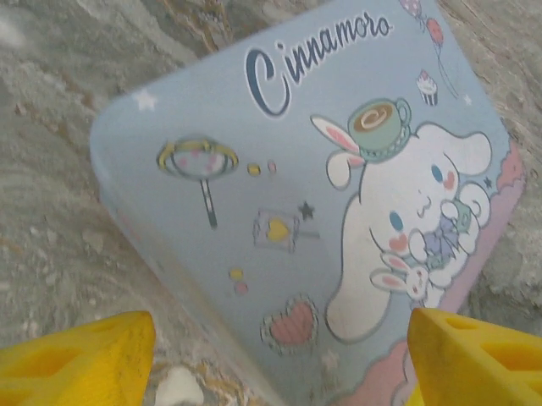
[INFO] the spot at (96,270) depth value: 14.1 cm
[INFO] the spot at (511,240) z-depth: 29.7 cm
[INFO] the spot at (39,200) depth from viewpoint: 13.6 cm
[INFO] closer: the spot at (40,57) or the spot at (260,110): the spot at (260,110)
[INFO] the spot at (347,277) camera distance: 10.9 cm
[INFO] 3D distance between the spot at (347,277) and the spot at (39,200): 12.6 cm
